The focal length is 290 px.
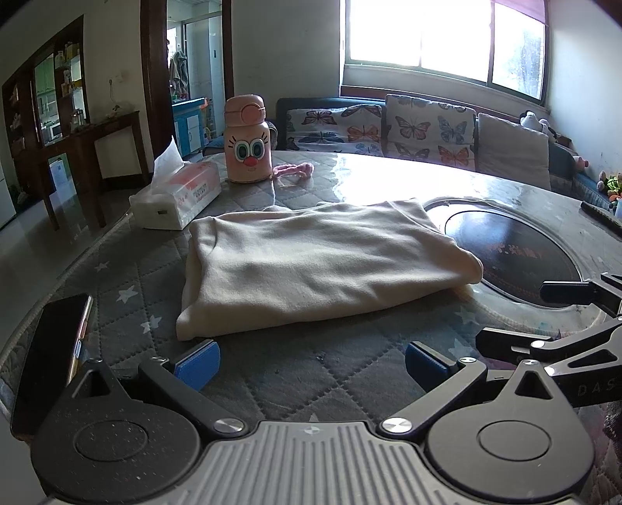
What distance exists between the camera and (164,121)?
2134mm

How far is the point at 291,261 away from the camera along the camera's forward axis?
0.827ft

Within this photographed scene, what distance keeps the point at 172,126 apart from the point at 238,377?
2844mm

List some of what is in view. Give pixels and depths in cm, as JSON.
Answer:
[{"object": "quilted grey star-print table cover", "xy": [296, 373], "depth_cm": 19.3}, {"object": "pink cartoon-face bottle", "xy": [247, 142], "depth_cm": 42.4}]

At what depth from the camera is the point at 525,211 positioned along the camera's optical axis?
0.426 meters

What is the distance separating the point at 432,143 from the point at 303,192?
4.983 feet

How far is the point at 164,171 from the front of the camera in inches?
13.03

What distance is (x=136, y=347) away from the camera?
0.202 meters

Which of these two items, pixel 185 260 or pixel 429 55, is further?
pixel 429 55

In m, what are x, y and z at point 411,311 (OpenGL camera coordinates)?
(0.084, -0.033, -0.240)

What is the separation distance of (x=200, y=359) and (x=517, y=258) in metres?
0.376

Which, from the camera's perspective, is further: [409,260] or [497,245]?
[497,245]

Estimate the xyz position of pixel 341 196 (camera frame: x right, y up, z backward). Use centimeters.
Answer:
(4.0, 11.5, -42.4)

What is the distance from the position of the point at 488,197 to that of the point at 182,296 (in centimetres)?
52.6

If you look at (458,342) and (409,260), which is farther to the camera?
(409,260)

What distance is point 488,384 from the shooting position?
81mm

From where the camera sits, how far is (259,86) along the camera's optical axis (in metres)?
1.754

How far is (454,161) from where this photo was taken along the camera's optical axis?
157.3 centimetres
